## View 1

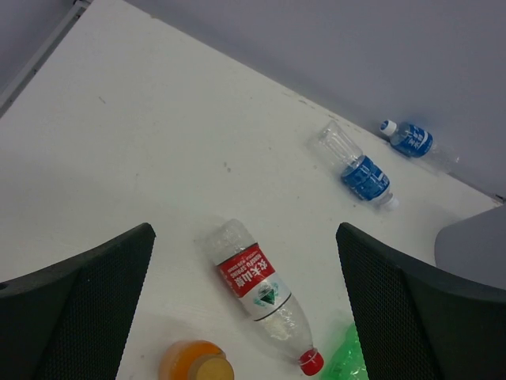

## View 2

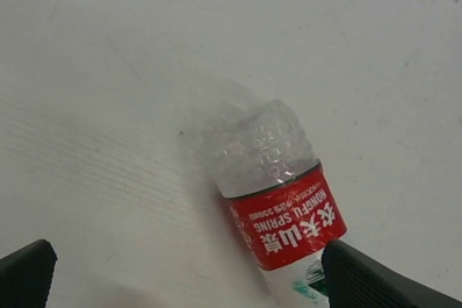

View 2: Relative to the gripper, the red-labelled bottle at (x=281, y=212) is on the right.
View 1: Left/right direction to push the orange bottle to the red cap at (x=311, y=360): right.
